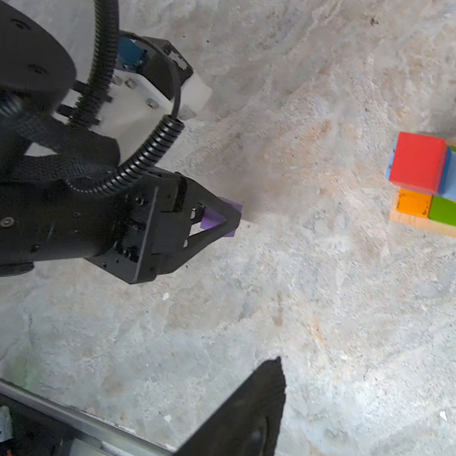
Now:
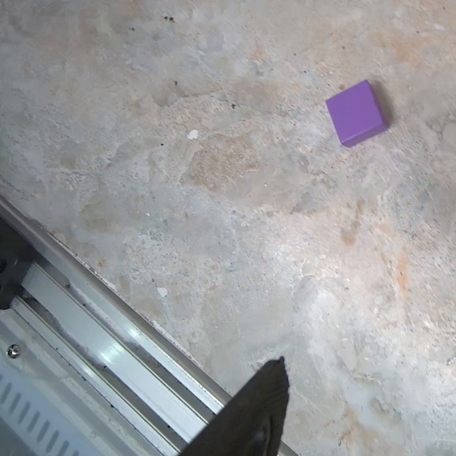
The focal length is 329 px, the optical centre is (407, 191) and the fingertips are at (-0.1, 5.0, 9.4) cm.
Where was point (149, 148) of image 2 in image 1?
[139, 318]
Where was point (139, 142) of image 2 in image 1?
[132, 317]
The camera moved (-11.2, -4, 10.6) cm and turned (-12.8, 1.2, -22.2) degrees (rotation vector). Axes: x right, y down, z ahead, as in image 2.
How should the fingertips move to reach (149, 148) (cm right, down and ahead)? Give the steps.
Same point in image 1: (139, 318)
Lens distortion: small, but non-square pixels can throw off triangulation
Depth ≈ 24.8 cm
Right of the camera = (x − centre x) × depth ÷ focal length = (149 − 407) × 24.8 ÷ 329 = -19.4 cm
Down from the camera = (y − centre y) × depth ÷ focal length = (148 − 191) × 24.8 ÷ 329 = -3.2 cm
From the fingertips = (right, down, depth) − fingertips = (-19.4, -3.2, 24.8) − (-0.1, 5.0, 9.4) = (-19.3, -8.2, 15.4) cm
Between the fingers? no
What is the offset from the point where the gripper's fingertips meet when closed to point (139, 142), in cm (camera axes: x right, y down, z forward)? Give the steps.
Same point in image 1: (132, 317)
Lens distortion: small, but non-square pixels can throw off triangulation
Depth ≈ 25.0 cm
Right of the camera = (x − centre x) × depth ÷ focal length = (139 − 407) × 25.0 ÷ 329 = -20.4 cm
Down from the camera = (y − centre y) × depth ÷ focal length = (142 − 191) × 25.0 ÷ 329 = -3.7 cm
From the fingertips = (right, down, depth) − fingertips = (-20.4, -3.7, 25.0) − (-0.1, 5.0, 9.4) = (-20.3, -8.7, 15.6) cm
Between the fingers? no
